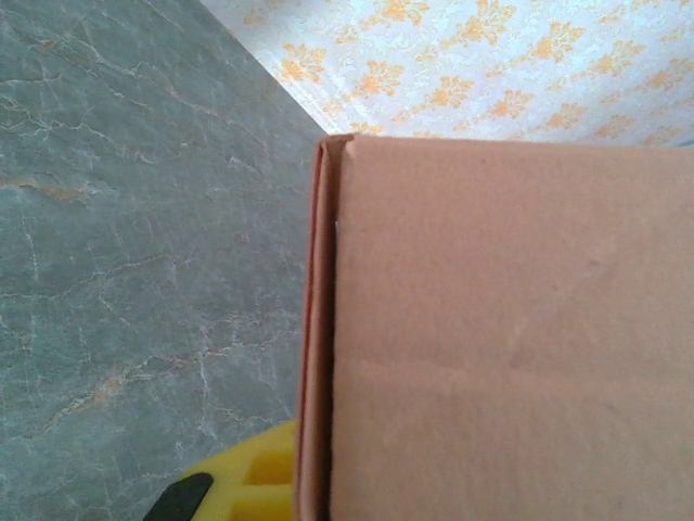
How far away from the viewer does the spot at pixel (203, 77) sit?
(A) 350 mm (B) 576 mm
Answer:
A
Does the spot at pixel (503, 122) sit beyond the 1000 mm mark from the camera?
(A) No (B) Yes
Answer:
A
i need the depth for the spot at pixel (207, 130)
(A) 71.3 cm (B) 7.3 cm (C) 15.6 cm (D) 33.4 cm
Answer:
D
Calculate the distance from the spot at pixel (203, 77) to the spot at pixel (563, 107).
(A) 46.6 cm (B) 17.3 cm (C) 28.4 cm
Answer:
A
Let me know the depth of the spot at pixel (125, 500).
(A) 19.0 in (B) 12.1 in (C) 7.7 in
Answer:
C
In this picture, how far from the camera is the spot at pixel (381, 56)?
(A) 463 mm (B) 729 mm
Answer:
A
